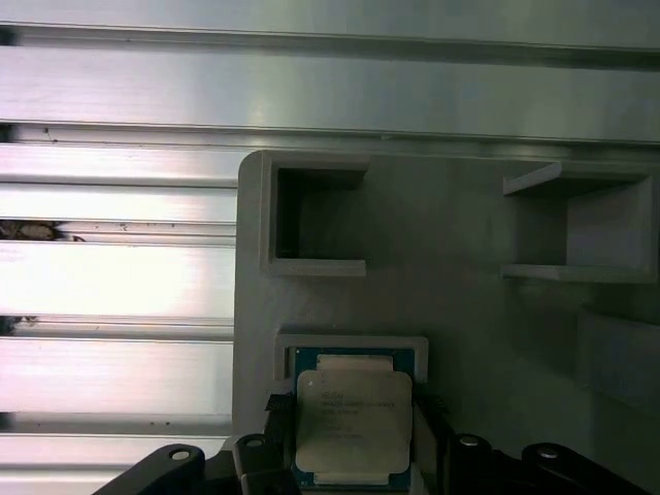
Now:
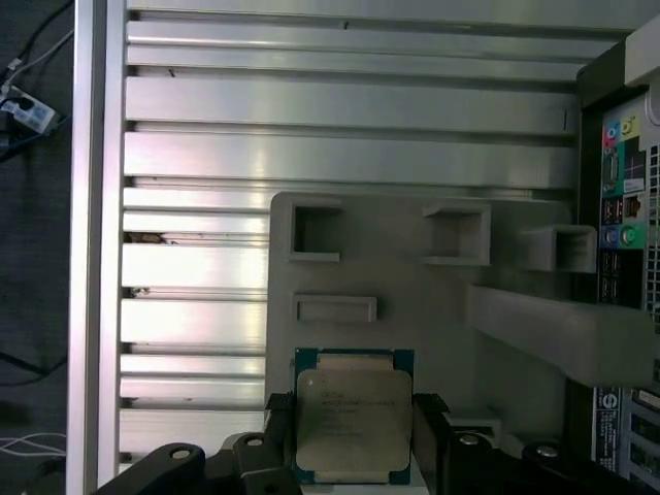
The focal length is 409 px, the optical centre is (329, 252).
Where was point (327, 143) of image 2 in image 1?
[339, 69]
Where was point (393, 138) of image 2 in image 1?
[452, 61]
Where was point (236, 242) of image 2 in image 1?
[183, 238]
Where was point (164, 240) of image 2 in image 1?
[61, 235]
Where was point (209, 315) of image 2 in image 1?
[138, 363]
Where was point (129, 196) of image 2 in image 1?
[1, 159]
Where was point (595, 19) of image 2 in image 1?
out of view
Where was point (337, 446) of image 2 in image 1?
moved
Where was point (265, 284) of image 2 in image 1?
[231, 310]
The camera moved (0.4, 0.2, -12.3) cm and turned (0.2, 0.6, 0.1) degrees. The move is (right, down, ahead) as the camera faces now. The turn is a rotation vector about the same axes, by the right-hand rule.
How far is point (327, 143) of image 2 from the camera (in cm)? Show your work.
Same point in image 1: (339, 69)
Lens distortion: small
With the camera's turn undone = (339, 69) rotated by (-0.2, -0.6, -0.1) degrees = (334, 71)
Disparity in y = 71 - 143 = -72 px
Pixels from centre = 71 - 252 = -181 px
Depth = (focal length * move down - pixels from centre * move ahead) / disparity = (409 * 0.2 - (-181) * (-12.3)) / (-72) = (81.8 - 2226.3) / (-72) = -2144.5 / (-72) = 29.8 cm
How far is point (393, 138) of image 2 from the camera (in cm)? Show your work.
Same point in image 1: (452, 61)
Lens distortion: small
With the camera's turn undone = (452, 61) rotated by (-0.2, -0.6, -0.1) degrees = (447, 63)
Disparity in y = 63 - 138 = -75 px
Pixels from centre = 63 - 252 = -189 px
Depth = (focal length * move down - pixels from centre * move ahead) / disparity = (409 * 0.2 - (-189) * (-12.3)) / (-75) = (81.8 - 2324.7) / (-75) = -2242.9 / (-75) = 29.9 cm
